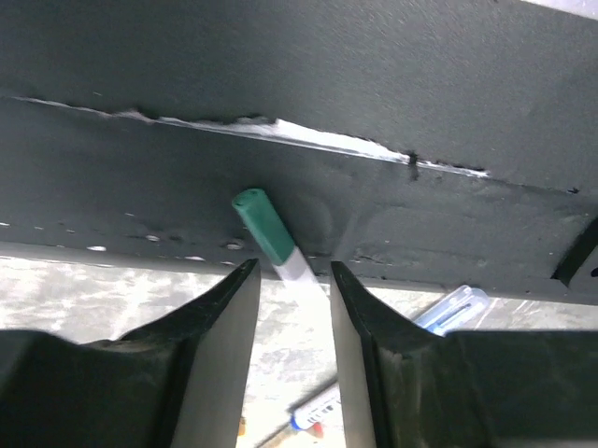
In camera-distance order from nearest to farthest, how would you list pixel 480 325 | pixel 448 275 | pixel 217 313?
pixel 217 313, pixel 448 275, pixel 480 325

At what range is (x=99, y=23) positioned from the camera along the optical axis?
10.4 centimetres

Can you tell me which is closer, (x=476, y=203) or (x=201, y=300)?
(x=201, y=300)

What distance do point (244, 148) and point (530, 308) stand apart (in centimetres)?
17.5

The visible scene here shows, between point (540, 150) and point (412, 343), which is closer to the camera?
point (412, 343)

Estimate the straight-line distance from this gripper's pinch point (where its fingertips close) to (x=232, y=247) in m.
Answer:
0.03

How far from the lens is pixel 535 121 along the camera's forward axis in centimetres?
13.6

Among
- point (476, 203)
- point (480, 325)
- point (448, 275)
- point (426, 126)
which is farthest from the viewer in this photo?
point (480, 325)

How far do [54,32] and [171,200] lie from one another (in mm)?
62

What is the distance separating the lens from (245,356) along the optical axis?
0.379ft

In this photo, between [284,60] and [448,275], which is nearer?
[284,60]

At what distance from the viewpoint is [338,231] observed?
15.6cm

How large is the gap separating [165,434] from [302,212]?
97 millimetres

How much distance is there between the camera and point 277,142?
0.426 feet

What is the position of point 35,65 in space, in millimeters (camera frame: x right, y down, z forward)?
(-80, -46, 108)

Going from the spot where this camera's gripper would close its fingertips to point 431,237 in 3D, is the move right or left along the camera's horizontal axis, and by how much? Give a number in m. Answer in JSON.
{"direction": "right", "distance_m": 0.061}

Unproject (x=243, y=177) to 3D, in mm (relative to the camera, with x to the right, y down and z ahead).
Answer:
(-23, -16, 137)

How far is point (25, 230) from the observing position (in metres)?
0.14

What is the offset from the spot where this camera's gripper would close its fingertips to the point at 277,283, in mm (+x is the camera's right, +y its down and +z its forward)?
(-8, 10, 20)

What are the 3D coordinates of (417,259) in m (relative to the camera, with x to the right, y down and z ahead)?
(0.051, 0.018, 0.169)

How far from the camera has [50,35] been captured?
104 mm

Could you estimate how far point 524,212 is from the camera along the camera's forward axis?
0.522 feet

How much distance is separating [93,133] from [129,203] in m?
0.03

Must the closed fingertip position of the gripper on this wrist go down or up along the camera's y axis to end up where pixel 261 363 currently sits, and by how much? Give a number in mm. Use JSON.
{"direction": "down", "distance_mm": 58}

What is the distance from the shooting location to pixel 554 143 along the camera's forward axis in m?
0.14

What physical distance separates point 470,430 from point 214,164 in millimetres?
119

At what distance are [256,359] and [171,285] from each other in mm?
66
